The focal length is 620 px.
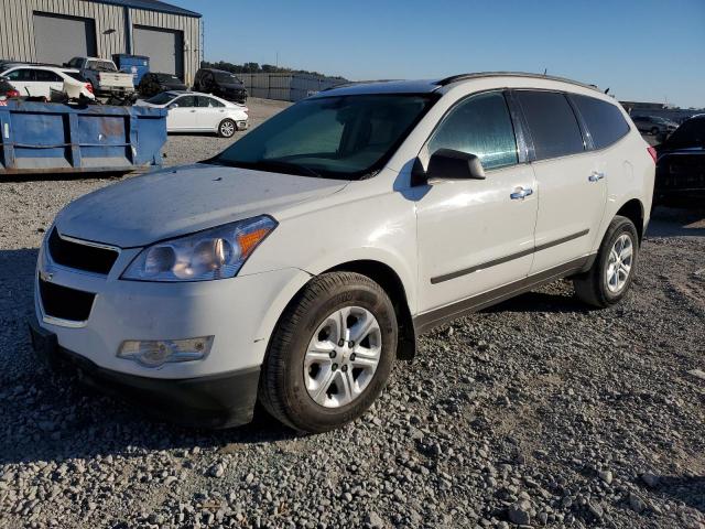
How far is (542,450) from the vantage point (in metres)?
2.98

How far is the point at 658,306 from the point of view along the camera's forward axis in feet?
17.1

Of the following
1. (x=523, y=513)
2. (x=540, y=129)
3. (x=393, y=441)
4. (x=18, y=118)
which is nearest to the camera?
(x=523, y=513)

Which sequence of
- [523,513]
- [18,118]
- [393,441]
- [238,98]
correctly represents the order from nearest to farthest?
1. [523,513]
2. [393,441]
3. [18,118]
4. [238,98]

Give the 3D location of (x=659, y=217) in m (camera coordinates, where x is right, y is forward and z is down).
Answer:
(5.07, 10.18, -0.77)

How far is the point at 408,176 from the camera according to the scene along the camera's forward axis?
3.30 metres

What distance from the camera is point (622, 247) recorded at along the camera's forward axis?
5109mm

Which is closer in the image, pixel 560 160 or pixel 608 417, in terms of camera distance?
pixel 608 417

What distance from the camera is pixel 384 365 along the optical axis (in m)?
3.20

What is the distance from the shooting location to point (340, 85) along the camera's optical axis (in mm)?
4566

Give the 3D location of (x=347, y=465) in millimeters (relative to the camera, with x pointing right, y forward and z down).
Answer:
(-23, 2818, 919)

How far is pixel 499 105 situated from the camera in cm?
396

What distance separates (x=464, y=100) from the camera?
146 inches

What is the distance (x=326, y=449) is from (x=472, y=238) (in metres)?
1.46

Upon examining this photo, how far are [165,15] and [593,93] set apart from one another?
135ft

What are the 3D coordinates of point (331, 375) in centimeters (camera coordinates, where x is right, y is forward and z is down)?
(-10, 298, 54)

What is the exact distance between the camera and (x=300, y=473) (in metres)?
2.75

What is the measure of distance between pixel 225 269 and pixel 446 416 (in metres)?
1.47

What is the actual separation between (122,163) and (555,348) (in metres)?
8.38

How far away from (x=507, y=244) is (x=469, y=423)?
3.93ft

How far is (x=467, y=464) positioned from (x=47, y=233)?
248 cm

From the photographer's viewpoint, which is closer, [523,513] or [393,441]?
[523,513]

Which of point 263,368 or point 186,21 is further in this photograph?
point 186,21
